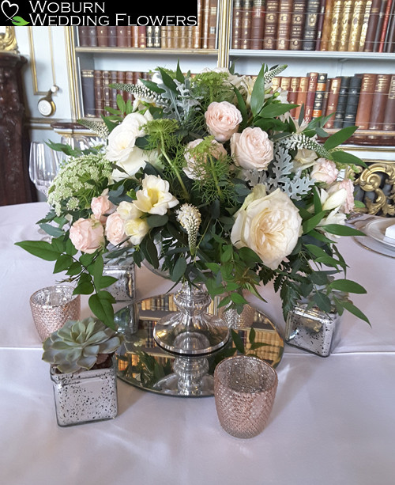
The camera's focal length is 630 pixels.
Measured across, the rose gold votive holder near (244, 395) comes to 7 cm.
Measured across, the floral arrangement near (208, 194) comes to 37 cm.
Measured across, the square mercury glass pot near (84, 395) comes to 7 cm.
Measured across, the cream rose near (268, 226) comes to 9 cm.
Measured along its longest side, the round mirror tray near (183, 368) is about 24 cm.
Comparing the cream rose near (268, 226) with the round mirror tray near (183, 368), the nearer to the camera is the cream rose.
